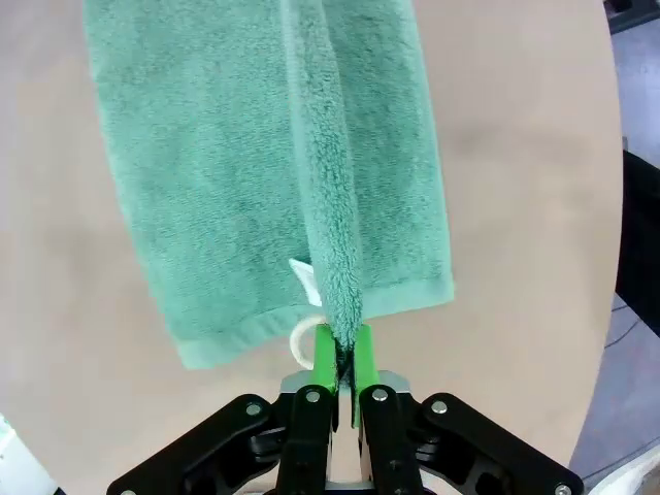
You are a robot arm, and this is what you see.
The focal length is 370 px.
Need the closer of the point at (139, 244) and the point at (161, 91) to the camera.
Answer: The point at (161, 91).
Give an estimate of the distance between the point at (30, 242) and the point at (187, 278).
Answer: 127 millimetres.
What's the camera depth reading for the point at (30, 242)?
Answer: 201 millimetres.
Quick sanity check: the point at (429, 164) more than 100 millimetres out from the camera?
Answer: Yes.
I'm checking: the point at (541, 295) further than 400 millimetres from the camera?
Answer: No.
Roughly how much farther back than the point at (187, 278) is the point at (603, 403)?
Answer: 1245 millimetres.
What distance separates the point at (603, 403) from the point at (161, 91)?
Answer: 2140 millimetres.
